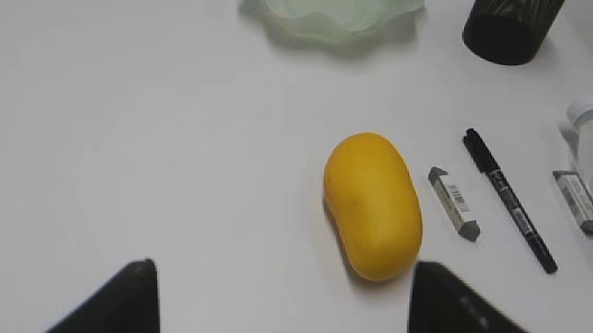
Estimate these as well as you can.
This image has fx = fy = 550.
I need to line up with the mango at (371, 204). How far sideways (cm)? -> right by 6.5
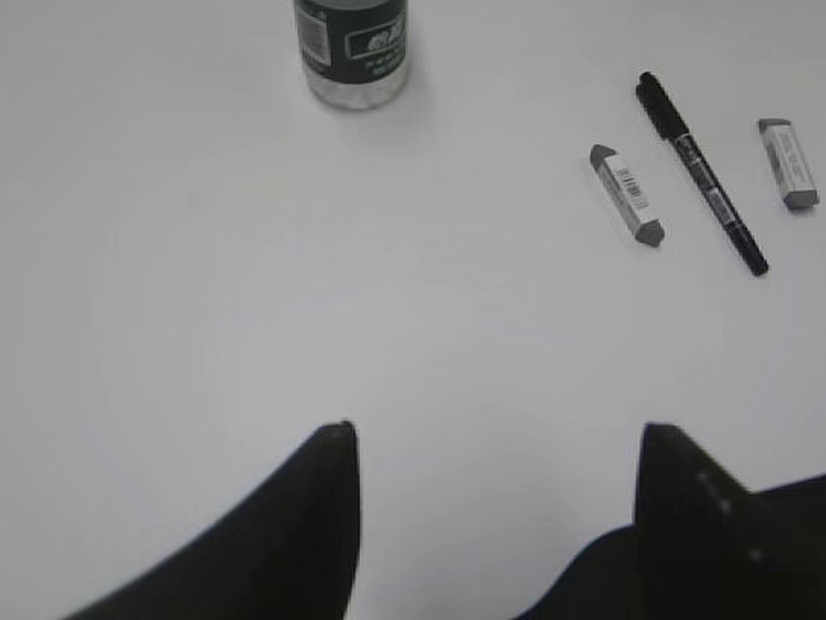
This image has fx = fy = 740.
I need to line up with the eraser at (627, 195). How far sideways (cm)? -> right by 7.4
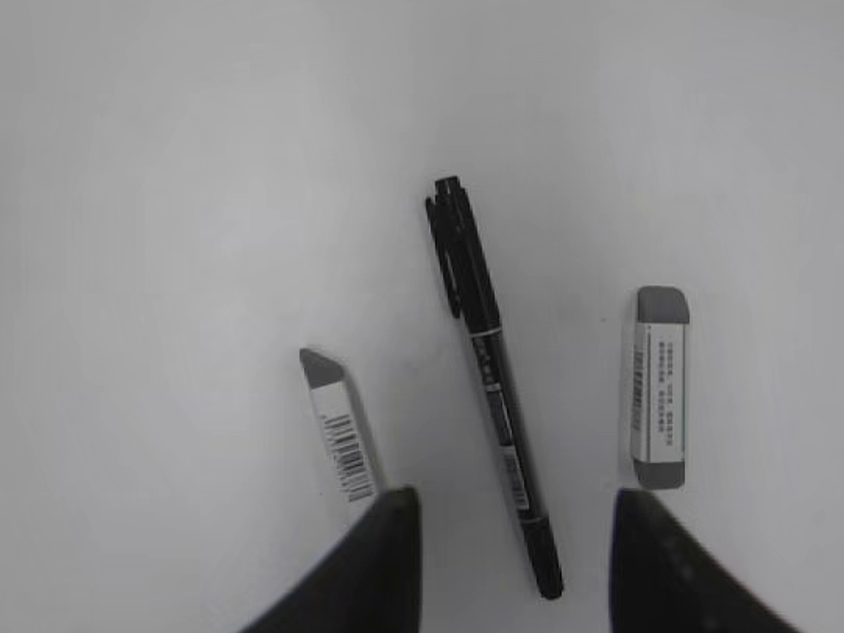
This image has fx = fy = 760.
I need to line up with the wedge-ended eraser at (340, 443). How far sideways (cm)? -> left by 5.1
